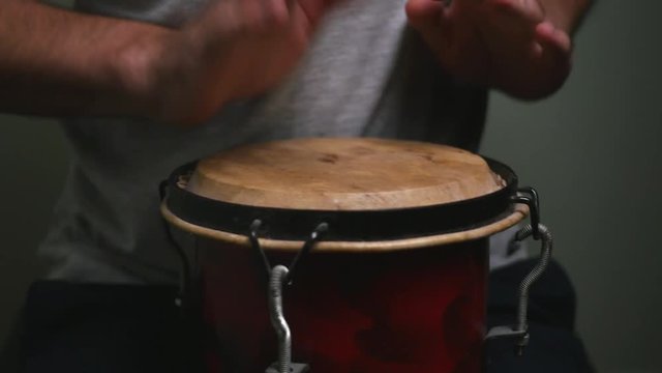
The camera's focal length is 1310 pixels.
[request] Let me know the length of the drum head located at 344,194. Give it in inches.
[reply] 8.7 in.
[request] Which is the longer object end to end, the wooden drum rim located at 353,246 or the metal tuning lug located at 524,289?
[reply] The wooden drum rim.
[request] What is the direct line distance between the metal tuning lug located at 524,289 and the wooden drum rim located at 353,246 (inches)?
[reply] 6.4 in.
